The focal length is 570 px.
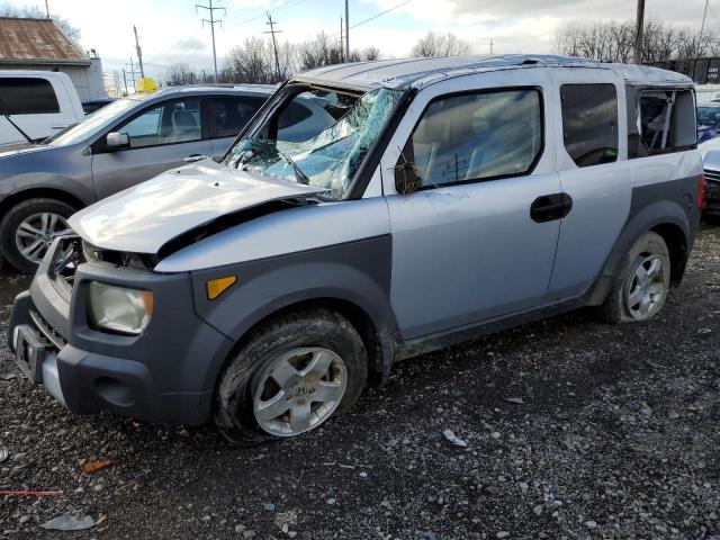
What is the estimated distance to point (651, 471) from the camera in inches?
105

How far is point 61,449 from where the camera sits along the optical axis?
286 centimetres

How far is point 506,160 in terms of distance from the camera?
327cm

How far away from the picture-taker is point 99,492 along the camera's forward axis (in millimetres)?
2561

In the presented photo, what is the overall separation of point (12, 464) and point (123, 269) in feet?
3.82

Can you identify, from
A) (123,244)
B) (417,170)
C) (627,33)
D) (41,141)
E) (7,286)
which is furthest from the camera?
(627,33)

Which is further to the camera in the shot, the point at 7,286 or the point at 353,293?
the point at 7,286

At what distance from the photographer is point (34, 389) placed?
3.41 meters

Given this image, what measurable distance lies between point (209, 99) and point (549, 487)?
531cm

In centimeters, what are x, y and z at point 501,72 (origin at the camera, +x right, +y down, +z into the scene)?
(80, -112, 324)

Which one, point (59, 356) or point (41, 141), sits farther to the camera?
point (41, 141)

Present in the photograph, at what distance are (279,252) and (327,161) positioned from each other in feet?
2.42

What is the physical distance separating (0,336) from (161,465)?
2.30 metres

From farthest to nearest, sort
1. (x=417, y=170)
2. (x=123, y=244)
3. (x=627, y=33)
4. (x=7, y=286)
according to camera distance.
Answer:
(x=627, y=33) > (x=7, y=286) > (x=417, y=170) > (x=123, y=244)

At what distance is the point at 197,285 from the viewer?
2.38 meters

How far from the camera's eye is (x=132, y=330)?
2.46 m

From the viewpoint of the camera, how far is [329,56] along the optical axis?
58031 millimetres

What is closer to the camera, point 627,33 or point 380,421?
point 380,421

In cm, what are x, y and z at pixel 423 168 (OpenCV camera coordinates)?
(33, -53, 299)

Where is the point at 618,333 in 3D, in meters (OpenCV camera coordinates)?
(1.88, 0.46, 4.14)

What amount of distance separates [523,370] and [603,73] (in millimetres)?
1952

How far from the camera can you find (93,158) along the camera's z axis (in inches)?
227

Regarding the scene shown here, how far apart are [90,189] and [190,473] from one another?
4.02 metres
